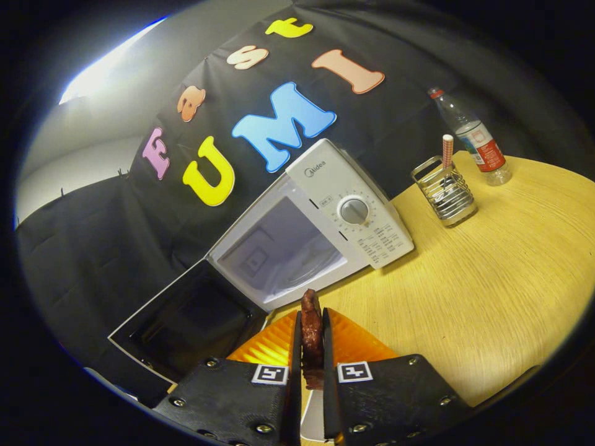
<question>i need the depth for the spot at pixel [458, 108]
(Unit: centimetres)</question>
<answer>18.4 cm</answer>
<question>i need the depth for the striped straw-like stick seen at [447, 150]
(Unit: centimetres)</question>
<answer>17.9 cm</answer>
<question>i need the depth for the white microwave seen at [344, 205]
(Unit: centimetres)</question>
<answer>26.1 cm</answer>
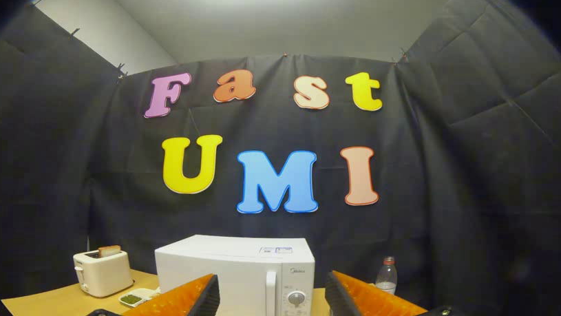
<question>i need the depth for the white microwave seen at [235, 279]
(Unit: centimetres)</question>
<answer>41.0 cm</answer>
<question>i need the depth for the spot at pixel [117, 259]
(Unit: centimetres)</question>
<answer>52.0 cm</answer>
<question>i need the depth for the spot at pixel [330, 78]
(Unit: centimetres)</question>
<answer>113.8 cm</answer>
